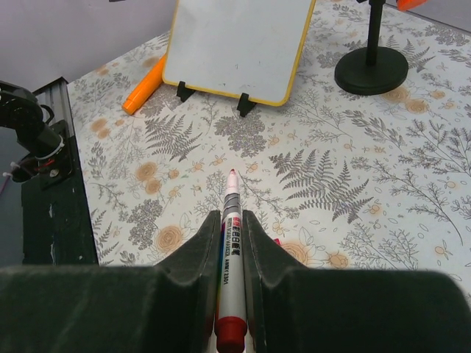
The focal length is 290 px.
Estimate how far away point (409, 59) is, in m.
0.489
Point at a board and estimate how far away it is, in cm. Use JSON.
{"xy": [231, 48], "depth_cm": 51.9}
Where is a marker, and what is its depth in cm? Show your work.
Pixel: (151, 82)
Edge pixels: (125, 112), (163, 67)
Span in the image = √((163 - 125)² + (112 - 67)²) = 59 px
Real span ≈ 13.1 cm
Depth = focal length · real span / span in the image = 290 · 13.1 / 59 = 64.4 cm
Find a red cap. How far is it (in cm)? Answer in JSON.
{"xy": [231, 327], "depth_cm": 8.4}
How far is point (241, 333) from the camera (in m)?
0.084
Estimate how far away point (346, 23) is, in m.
0.597
